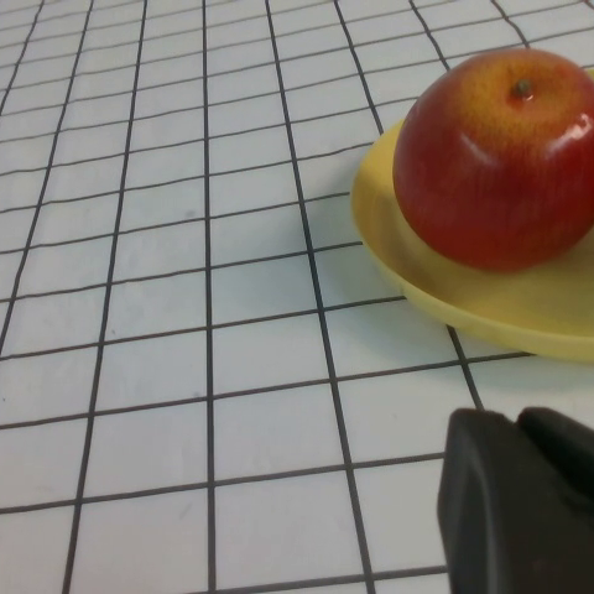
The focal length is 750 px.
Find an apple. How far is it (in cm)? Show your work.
Pixel: (506, 161)
Edge pixels: (504, 50), (504, 271)
Apparent size = 271 - 50 = 221 px
True size: about 8.2 cm
Distance from the camera = focal length * true size / apparent size = 750 * 8.2 / 221 = 27.8 cm
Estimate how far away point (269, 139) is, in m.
0.426
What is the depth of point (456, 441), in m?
0.110
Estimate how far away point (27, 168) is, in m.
0.453
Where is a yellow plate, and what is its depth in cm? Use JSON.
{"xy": [552, 309], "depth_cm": 29.0}
